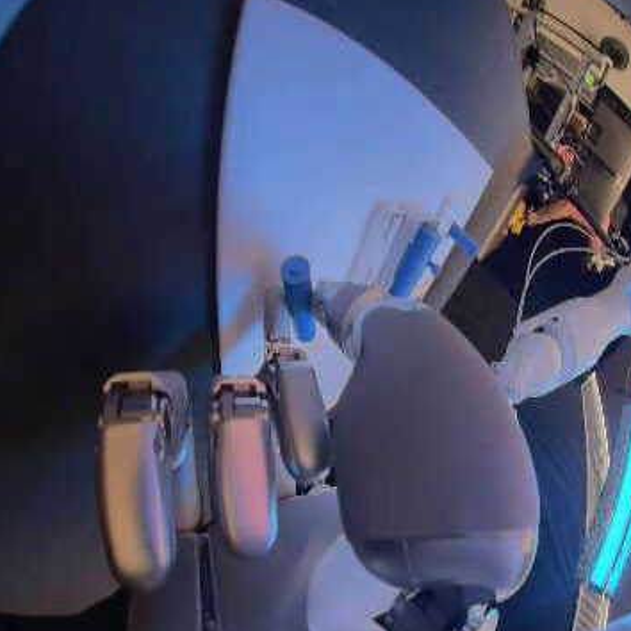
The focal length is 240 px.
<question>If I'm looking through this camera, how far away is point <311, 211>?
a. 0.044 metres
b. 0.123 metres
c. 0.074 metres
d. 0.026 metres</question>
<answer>b.</answer>
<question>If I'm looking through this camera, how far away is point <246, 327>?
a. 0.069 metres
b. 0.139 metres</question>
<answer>b.</answer>
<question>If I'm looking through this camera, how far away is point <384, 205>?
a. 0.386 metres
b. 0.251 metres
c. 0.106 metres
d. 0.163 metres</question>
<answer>d.</answer>
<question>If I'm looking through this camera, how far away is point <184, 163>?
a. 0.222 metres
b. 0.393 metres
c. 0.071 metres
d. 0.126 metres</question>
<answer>c.</answer>
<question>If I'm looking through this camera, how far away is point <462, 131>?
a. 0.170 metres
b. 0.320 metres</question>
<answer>a.</answer>
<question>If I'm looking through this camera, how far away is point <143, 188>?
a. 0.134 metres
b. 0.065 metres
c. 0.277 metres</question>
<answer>b.</answer>
